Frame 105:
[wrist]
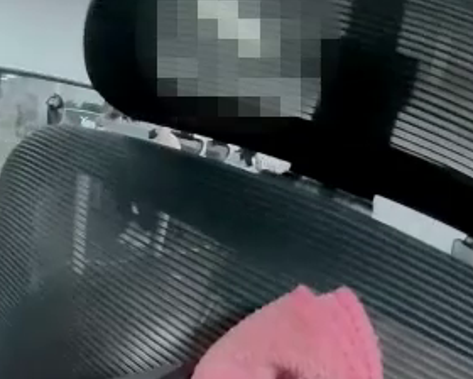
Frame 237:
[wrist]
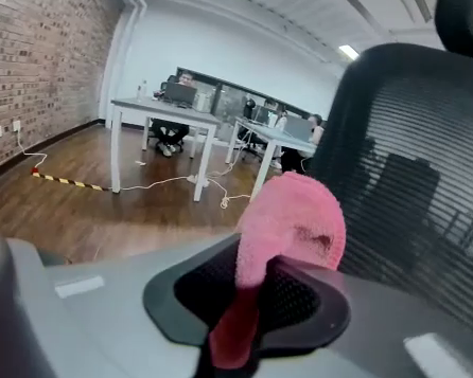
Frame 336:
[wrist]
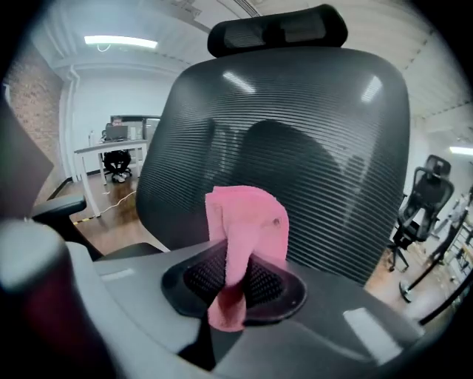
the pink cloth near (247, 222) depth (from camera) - 9.3 cm
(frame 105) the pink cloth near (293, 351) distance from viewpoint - 8.4 cm
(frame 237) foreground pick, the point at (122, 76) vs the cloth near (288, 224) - the cloth near (288, 224)
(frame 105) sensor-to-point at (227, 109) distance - 14.2 cm
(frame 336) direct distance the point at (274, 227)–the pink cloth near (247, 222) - 2.4 cm
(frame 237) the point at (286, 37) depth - 198.5 cm
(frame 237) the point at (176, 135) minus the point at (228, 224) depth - 85.1 cm
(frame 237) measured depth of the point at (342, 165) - 10.9 cm
